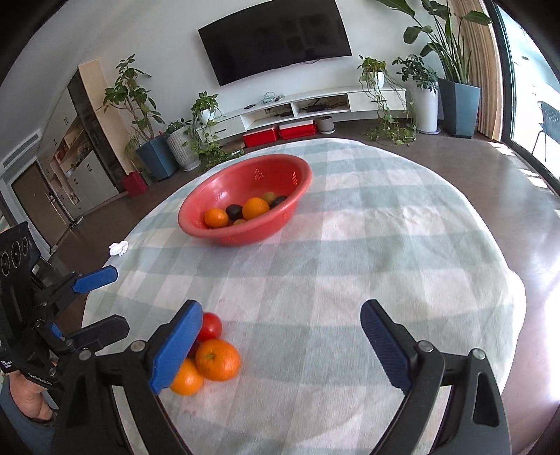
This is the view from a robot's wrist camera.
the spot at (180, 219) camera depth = 10.5 inches
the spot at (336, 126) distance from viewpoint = 75.6 inches
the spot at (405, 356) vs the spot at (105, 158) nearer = the spot at (405, 356)
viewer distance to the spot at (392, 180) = 11.7 inches
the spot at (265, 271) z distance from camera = 9.4 inches
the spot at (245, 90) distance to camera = 70.3 inches
